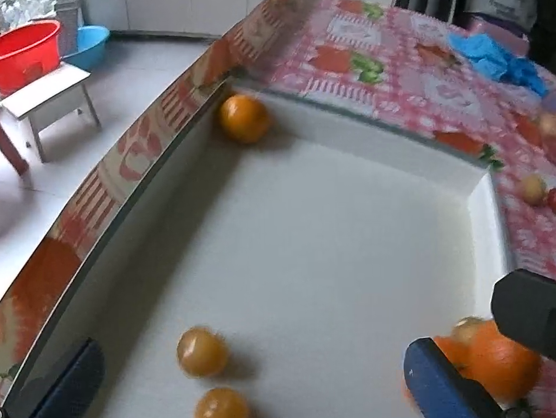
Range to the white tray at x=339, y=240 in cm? 21.4 cm.
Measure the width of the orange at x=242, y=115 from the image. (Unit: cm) 3.7 cm.
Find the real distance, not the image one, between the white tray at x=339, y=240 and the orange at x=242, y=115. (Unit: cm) 10.7 cm.
